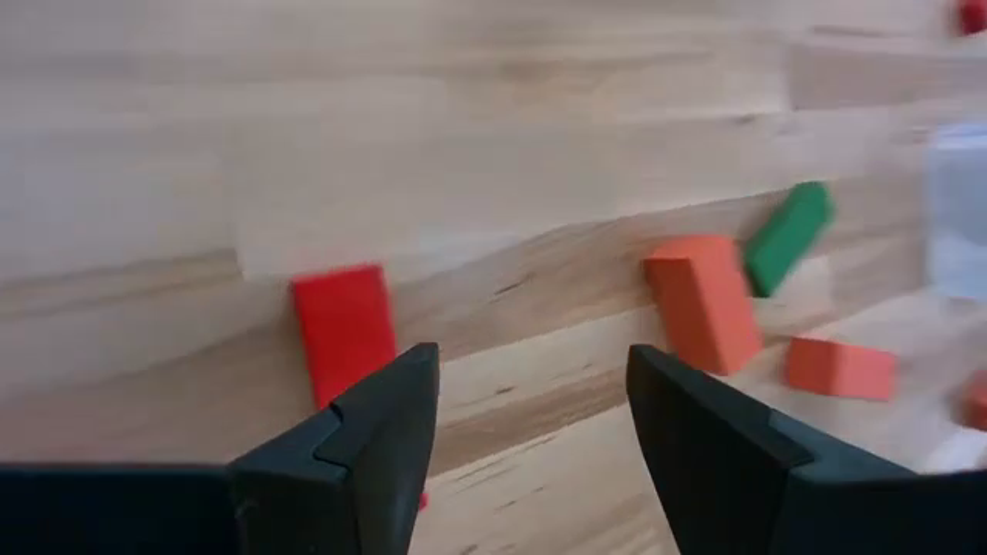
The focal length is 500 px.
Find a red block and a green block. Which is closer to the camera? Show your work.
Red block: at (341, 298), depth ≈ 16.7 cm
Green block: at (779, 245), depth ≈ 26.3 cm
Compare the depths: 16.7 < 26.3
Closer: red block
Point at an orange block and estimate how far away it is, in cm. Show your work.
Location: (694, 272)
Edges: (684, 237), (723, 373)
Span in pixels = √((723 − 684)² + (373 − 237)²) = 141 px
True span ≈ 6.5 cm
Depth = focal length × true span ÷ span in pixels = 500 × 6.5 ÷ 141 = 23.0 cm
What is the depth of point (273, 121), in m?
0.164
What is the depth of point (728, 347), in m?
0.226
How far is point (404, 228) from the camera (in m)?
0.186
